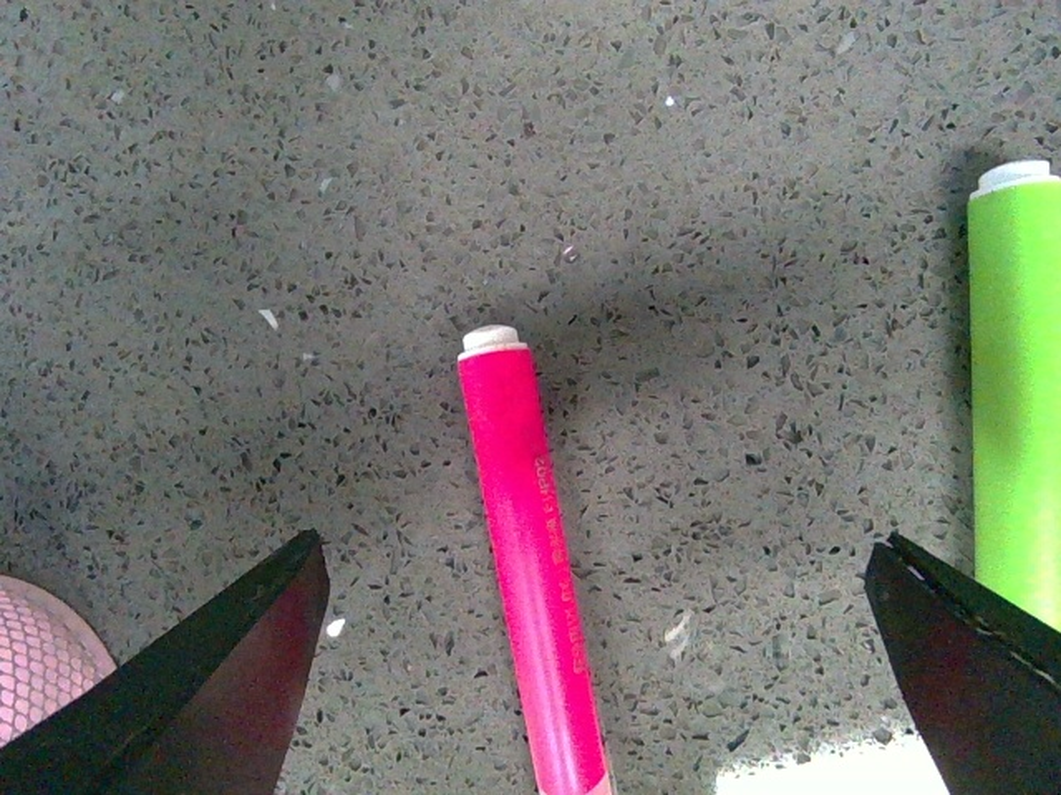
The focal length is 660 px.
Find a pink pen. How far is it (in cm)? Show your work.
Location: (494, 365)
Opposite edges: (497, 570), (567, 556)
Size in the image = √((567 − 497)² + (570 − 556)²) = 71 px
True size ≈ 1.5 cm
Distance from the camera = focal length × true size ÷ size in the image = 660 × 1.5 ÷ 71 = 13.9 cm
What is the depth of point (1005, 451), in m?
0.122
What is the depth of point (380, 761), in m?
0.149
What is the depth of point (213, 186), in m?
0.155
